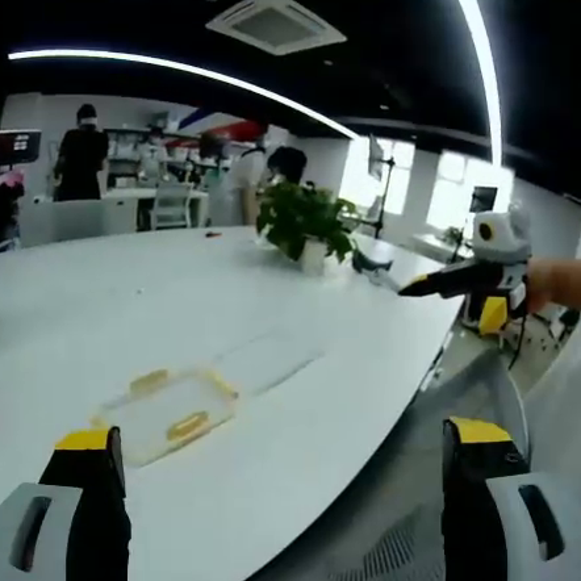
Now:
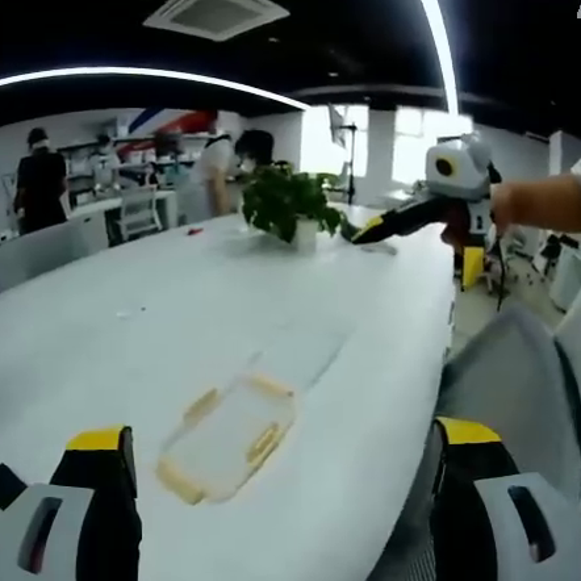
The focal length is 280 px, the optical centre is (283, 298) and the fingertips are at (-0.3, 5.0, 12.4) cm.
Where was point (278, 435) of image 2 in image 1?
[207, 425]
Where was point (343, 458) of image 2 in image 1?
[264, 463]
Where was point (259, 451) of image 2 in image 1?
[181, 433]
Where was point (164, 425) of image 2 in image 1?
[114, 390]
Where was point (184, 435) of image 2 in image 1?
[126, 404]
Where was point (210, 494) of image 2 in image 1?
[127, 457]
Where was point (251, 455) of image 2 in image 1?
[171, 434]
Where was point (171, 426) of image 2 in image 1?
[118, 392]
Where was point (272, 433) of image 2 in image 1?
[199, 420]
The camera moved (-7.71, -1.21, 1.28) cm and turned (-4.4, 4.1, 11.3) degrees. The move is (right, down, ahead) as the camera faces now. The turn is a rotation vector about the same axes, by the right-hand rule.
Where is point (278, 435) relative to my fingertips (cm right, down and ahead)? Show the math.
In image 1: (207, 425)
Lens distortion: large, but it has little effect on this depth
Without the rotation = (207, 425) rotated by (4.4, -4.1, -11.3) degrees = (212, 416)
Parallax in x = 212 − 278 = -66 px
Pixels from centre = 212 − 283 = -71 px
Depth = (focal length × move right − pixels from centre × move ahead) ÷ parallax = (280 × (-7.71) − (-71) × 1.28) ÷ (-66) = (-2158.8 − (-90.88)) ÷ (-66) = -2067.92 ÷ (-66) = 31.3 cm
Right of the camera ≈ -0.6 cm
Down from the camera ≈ 16.8 cm
From the fingertips = (right, down, depth) − fingertips = (-0.6, 16.8, 31.3) − (-0.3, 5.0, 12.4) = (-0.3, 11.8, 18.9) cm
Is that point where the fingertips would close? no
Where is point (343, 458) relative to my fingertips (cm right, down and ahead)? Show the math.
In image 1: (264, 463)
Lens distortion: too large to triangulate
Depth by eye ≈ 28.6 cm
Right of the camera ≈ 7.1 cm
Down from the camera ≈ 18.9 cm
From the fingertips = (right, down, depth) − fingertips = (7.1, 18.9, 28.6) − (-0.3, 5.0, 12.4) = (7.4, 13.9, 16.2) cm
Is that point where the fingertips would close? no
